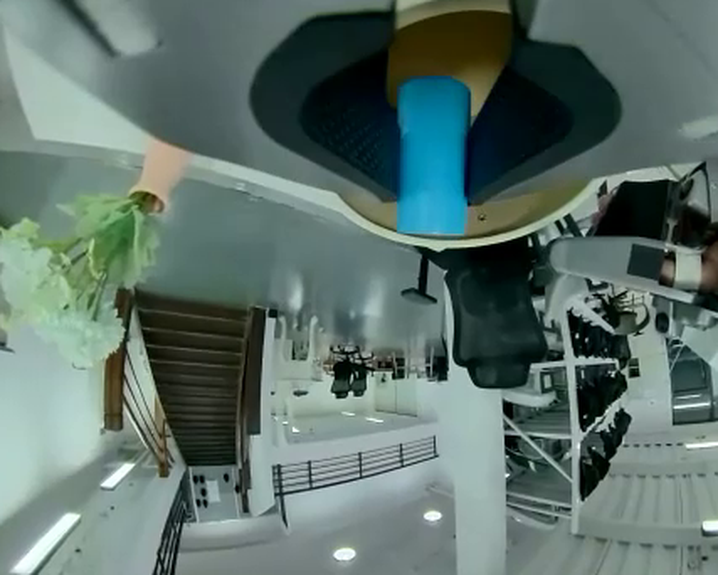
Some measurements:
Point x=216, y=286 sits 2.27 m from the camera.
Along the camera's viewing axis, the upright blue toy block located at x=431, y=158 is 0.11 m out.
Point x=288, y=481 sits 4.80 m from the camera.
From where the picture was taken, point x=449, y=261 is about 1.26 m away.
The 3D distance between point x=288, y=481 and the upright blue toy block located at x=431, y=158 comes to 6.58 m.
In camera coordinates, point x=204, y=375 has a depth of 2.99 m.
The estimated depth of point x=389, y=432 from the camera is 5.32 m.
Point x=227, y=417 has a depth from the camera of 3.50 m.
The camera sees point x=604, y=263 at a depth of 0.11 m.
